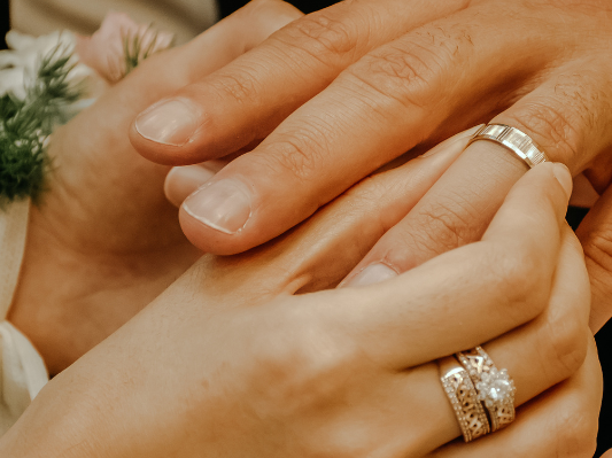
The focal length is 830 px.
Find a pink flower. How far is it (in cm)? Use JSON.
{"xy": [119, 45], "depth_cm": 24.2}
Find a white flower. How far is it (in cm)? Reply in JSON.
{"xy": [29, 62], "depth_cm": 23.6}
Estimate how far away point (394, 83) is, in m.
0.180
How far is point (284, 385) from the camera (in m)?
0.145
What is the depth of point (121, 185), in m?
0.224
